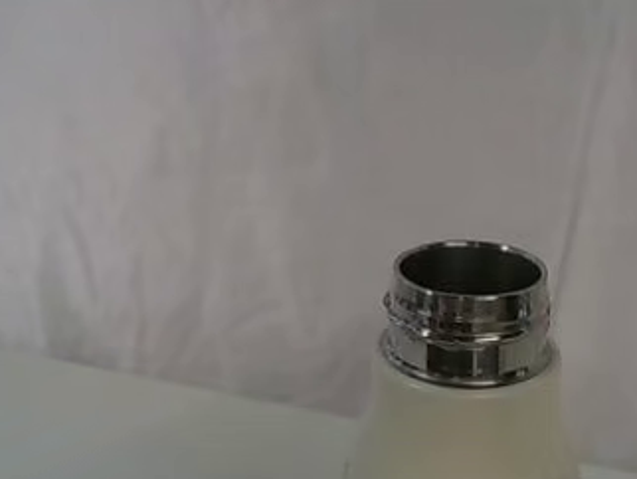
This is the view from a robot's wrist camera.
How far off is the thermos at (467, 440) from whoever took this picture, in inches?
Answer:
6.8 in
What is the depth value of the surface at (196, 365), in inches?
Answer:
26.1 in
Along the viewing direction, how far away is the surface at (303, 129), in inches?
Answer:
21.8 in
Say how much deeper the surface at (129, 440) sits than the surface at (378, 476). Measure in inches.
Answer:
13.2 in
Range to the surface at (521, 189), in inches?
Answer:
19.6 in
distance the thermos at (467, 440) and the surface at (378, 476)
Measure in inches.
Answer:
1.1 in
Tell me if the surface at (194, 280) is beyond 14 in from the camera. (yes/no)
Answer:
Yes
